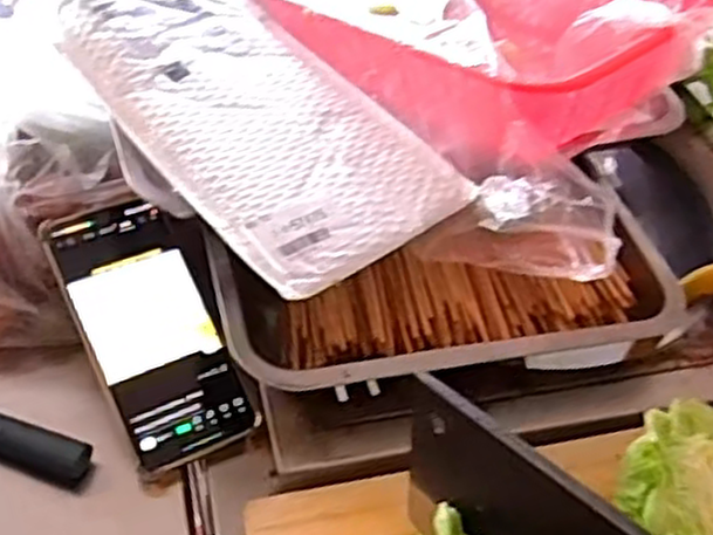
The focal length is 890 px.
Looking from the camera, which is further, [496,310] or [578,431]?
[496,310]

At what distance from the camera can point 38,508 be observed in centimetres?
50.0

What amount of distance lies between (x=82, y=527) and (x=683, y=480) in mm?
318

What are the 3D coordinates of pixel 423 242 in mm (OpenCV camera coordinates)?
(38, -14, 519)

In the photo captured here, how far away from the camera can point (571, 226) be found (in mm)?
474

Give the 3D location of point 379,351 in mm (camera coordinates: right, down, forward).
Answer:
(14, 51, 539)

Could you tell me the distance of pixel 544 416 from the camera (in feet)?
1.808

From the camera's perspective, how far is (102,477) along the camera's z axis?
0.516 m

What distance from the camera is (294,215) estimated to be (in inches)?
19.50

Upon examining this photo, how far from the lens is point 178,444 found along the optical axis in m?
0.510

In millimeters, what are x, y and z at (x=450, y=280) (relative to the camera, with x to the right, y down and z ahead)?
(60, 8, 576)

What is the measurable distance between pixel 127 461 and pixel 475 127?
286 millimetres

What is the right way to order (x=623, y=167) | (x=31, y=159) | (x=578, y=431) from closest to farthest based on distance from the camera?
(x=578, y=431)
(x=31, y=159)
(x=623, y=167)

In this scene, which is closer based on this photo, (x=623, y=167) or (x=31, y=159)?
(x=31, y=159)

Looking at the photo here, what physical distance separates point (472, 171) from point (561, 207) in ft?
0.256

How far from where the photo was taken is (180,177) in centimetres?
51.0

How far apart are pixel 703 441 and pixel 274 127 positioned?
0.975 feet

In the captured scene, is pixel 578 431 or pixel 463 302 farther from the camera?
pixel 463 302

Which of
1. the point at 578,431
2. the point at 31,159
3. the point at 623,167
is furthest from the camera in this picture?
the point at 623,167

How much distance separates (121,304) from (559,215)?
260mm

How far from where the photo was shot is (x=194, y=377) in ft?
1.743

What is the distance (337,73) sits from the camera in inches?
23.38

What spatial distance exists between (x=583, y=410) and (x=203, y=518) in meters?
0.238
